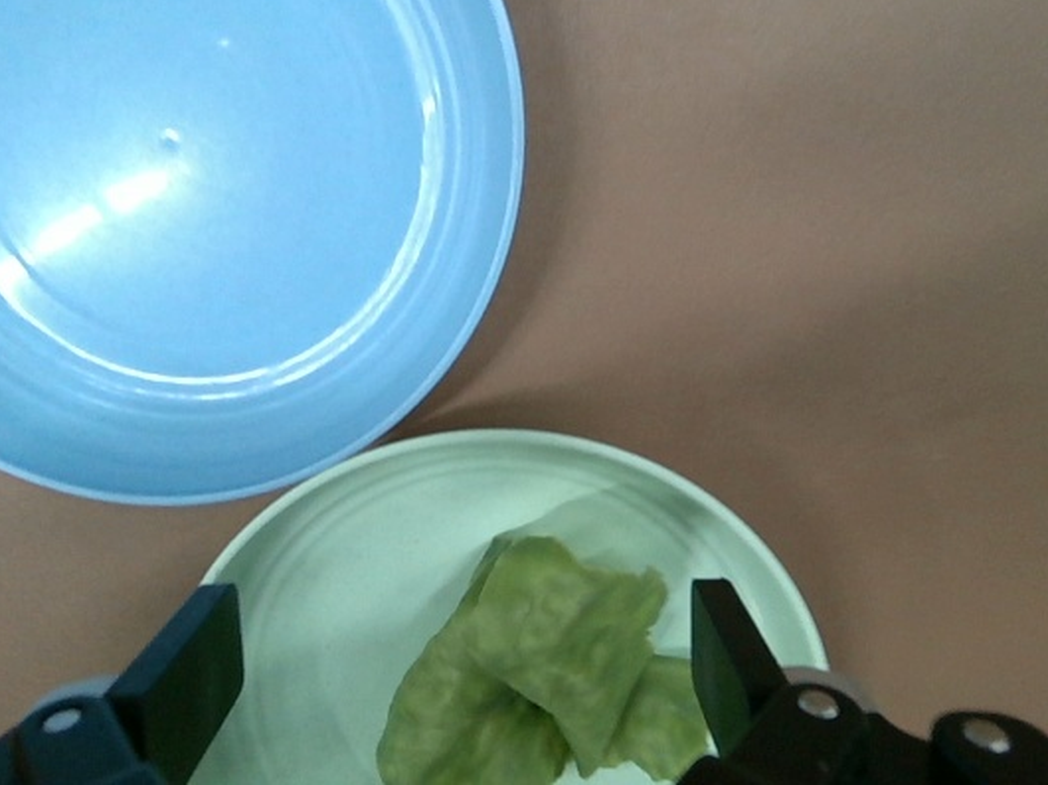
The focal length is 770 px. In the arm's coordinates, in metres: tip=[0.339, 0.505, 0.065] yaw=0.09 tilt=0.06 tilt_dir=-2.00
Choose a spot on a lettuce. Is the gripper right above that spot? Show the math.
Lettuce: at (534, 669)
Spot straight below the gripper: (486, 482)
Gap right in the image ≈ 0.013 m
Gap up in the image ≈ -0.041 m
Image right, in the arm's axes = (cos(yaw), sin(yaw)) = (cos(0.09), sin(0.09)) = (0.996, 0.090)
Image up, in the arm's axes = (-sin(yaw), cos(yaw)) = (-0.090, 0.996)
Move = gap right · image right + gap up · image up = 0.013 · (0.996, 0.090) + (-0.041) · (-0.090, 0.996) = (0.017, -0.040) m
Target = tip + move = (0.339, 0.505) + (0.017, -0.040) = (0.356, 0.465) m
Distance to move = √(0.017² + (-0.040)²) = 0.043 m
Lined up (within 0.02 m)? 0.043 ≥ 0.02, so no
